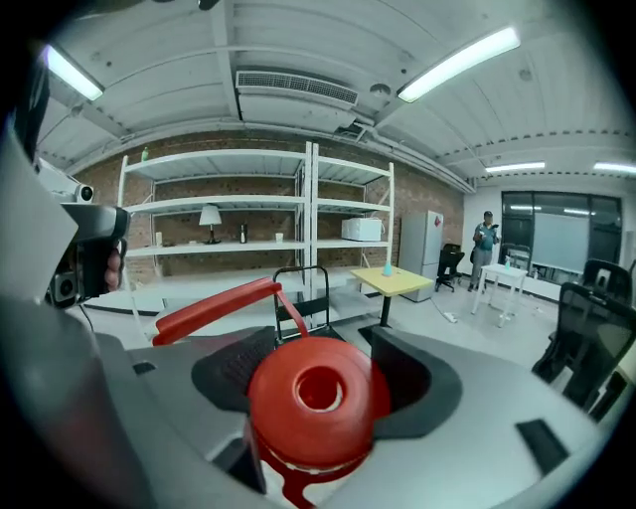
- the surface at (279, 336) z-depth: 1.19 m
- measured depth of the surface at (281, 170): 1.65 m
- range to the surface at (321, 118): 1.48 m
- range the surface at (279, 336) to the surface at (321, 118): 2.46 m
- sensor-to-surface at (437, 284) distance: 2.89 m
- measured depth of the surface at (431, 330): 1.52 m
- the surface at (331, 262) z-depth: 2.28 m
